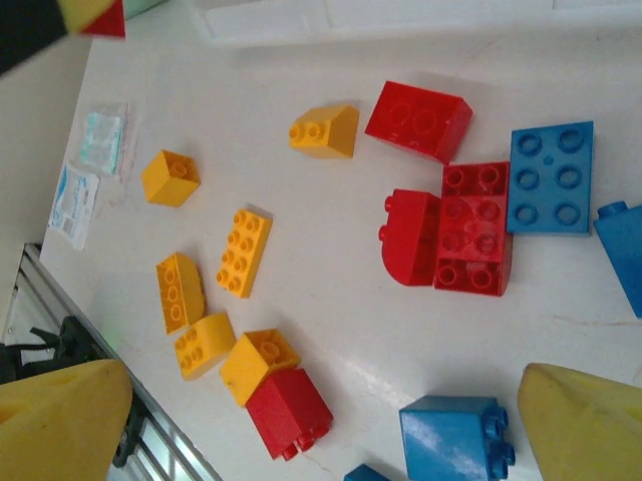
Operator: To move the red block seen at (422,120) onto the spot of the small blue brick seen at (552,157) by the shortest path, which way does it go in the image, left or right?
[A] left
[B] right
Robot: B
Operator: Imagine showing someone this image flipped left-to-right; which object would they see farther left, the small blue brick seen at (552,157) or the red block seen at (422,120)?
[A] the small blue brick
[B] the red block
Robot: A
